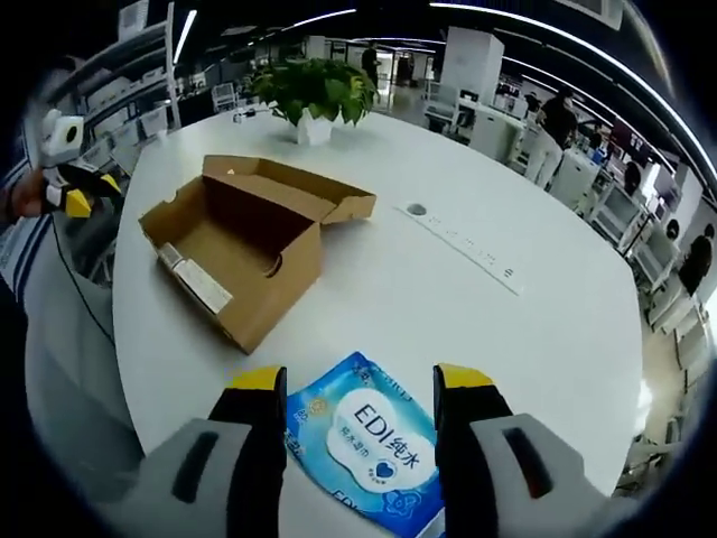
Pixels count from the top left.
- Based on this photo, what's the distance between the plant at column 314, row 95 and point column 327, row 339? Round it. Reply in plain English.
- In the real scene, the plant at column 314, row 95 and point column 327, row 339 are separated by 24 inches, point to point.
- Based on this photo, what's the distance between the power strip at column 465, row 247 and the blue pack at column 370, row 448? Round it. Reply in plain English.
- In the real scene, the power strip at column 465, row 247 and the blue pack at column 370, row 448 are separated by 14 inches, point to point.
- Based on this photo, what's the distance between point column 444, row 174 and the box at column 241, row 252? Round it. Reply in plain English.
- In the real scene, point column 444, row 174 and the box at column 241, row 252 are separated by 21 inches, point to point.
- Based on this photo, what's the distance between point column 431, row 101 and point column 467, row 326? Round it. Reply in plain English.
- In the real scene, point column 431, row 101 and point column 467, row 326 are separated by 129 inches, point to point.
- Based on this photo, what's the distance between point column 380, row 452 and point column 436, row 103? Round it. Reply in plain English.
- In the real scene, point column 380, row 452 and point column 436, row 103 are separated by 134 inches, point to point.
- Is the camera closer to the box at column 241, row 252 than to the plant at column 314, row 95?
- Yes.
- Is the separation between the power strip at column 465, row 247 and the camera under 30 inches?
- Yes.
